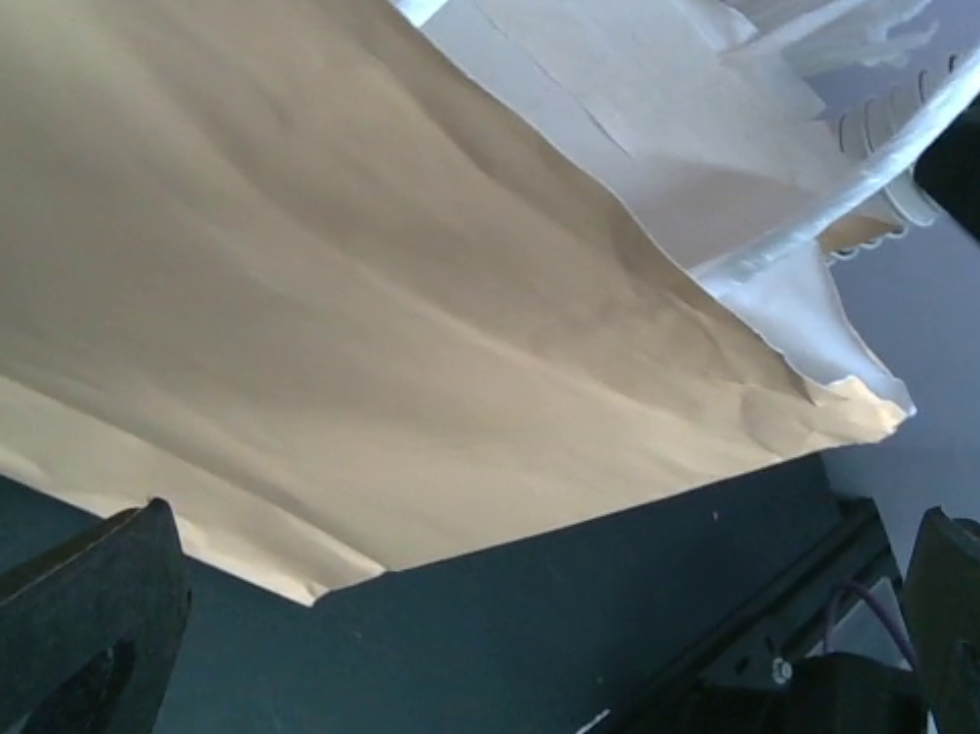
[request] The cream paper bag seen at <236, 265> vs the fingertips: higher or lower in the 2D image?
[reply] higher
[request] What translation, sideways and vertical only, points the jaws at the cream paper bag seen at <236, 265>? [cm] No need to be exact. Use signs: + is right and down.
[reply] -7, 0
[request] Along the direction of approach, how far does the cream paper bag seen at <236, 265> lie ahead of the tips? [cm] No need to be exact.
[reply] 8
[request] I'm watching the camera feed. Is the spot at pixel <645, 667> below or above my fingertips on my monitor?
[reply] below
